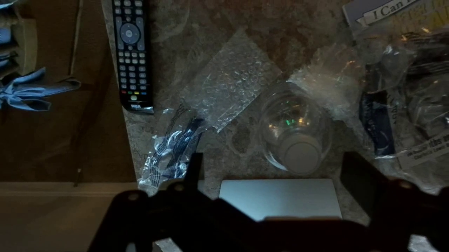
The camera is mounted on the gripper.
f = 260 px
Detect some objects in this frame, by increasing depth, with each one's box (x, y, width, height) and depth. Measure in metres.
clear plastic cup: [258, 82, 74, 92]; 0.192 m
book: [343, 0, 106, 35]; 0.310 m
black remote control: [112, 0, 42, 114]; 0.347 m
bubble wrap: [181, 29, 100, 103]; 0.355 m
clear plastic wrapper: [138, 105, 69, 83]; 0.372 m
silver rectangular device: [220, 179, 122, 42]; 0.415 m
blue fabric ribbon: [0, 68, 81, 43]; 0.649 m

